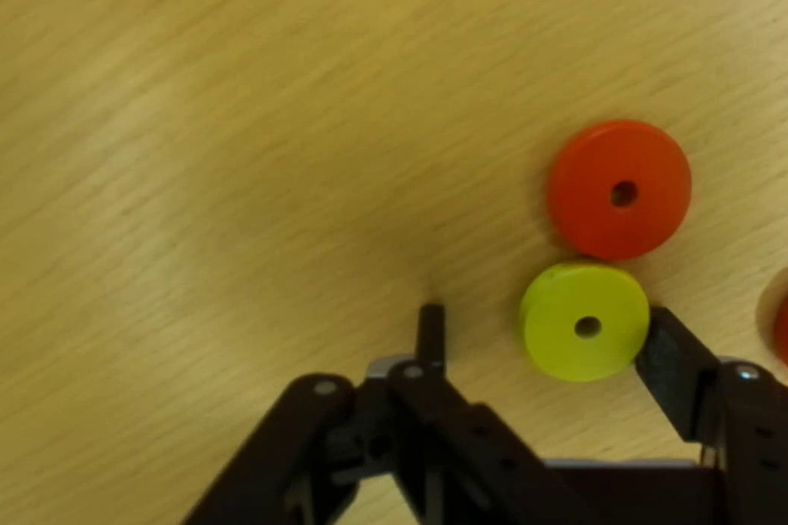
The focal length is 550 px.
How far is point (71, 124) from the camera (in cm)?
14.2
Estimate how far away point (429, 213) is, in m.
0.153
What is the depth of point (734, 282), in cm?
16.3
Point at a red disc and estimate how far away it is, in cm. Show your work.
Pixel: (618, 194)
Endpoints: (548, 190), (690, 190)
Size in pixels = 690 - 548 = 142 px
Actual size ~ 3.6 cm
Depth = focal length * actual size / size in pixels = 550 * 3.6 / 142 = 13.9 cm
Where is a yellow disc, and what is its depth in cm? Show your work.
Pixel: (584, 309)
Endpoints: (519, 319), (648, 325)
Size in pixels = sqrt((648 - 519)**2 + (325 - 319)**2) = 129 px
Actual size ~ 3.6 cm
Depth = focal length * actual size / size in pixels = 550 * 3.6 / 129 = 15.3 cm
